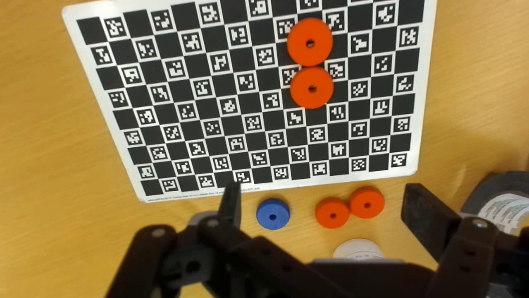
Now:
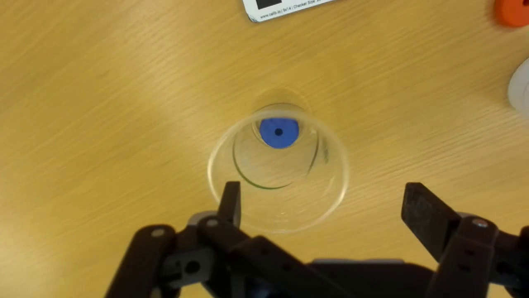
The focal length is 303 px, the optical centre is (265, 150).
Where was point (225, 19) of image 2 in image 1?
[121, 195]
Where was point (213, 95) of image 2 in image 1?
[111, 240]
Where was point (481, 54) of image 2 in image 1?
[309, 237]
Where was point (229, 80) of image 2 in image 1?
[124, 232]
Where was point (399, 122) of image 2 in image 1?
hidden
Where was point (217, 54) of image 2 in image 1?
[114, 215]
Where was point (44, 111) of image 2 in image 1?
out of view
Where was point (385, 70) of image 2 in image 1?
hidden
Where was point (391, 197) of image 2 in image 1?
out of view
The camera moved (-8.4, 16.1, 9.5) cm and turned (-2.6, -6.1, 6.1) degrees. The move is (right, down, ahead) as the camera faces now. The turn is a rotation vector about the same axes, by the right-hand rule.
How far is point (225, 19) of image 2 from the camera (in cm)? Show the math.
Match in image 1: (121, 195)
Lens distortion: small
With the camera's turn undone = (121, 195) rotated by (2.6, 6.1, -6.1) degrees = (164, 192)
Parallax in y = 192 - 19 = 173 px
Pixels from centre = 192 - 150 = 42 px
Depth = (focal length * move down - pixels from centre * move ahead) / parallax = (303 * 16.1 - 42 * 9.5) / 173 = (4878.3 - 399) / 173 = 4479.3 / 173 = 25.9 cm
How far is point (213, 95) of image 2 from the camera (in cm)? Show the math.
Match in image 1: (111, 240)
Lens distortion: small
With the camera's turn undone = (111, 240) rotated by (2.6, 6.1, -6.1) degrees = (160, 235)
Parallax in y = 235 - 95 = 140 px
Pixels from centre = 235 - 150 = 85 px
Depth = (focal length * move down - pixels from centre * move ahead) / parallax = (303 * 16.1 - 85 * 9.5) / 140 = (4878.3 - 807.5) / 140 = 4070.8 / 140 = 29.1 cm
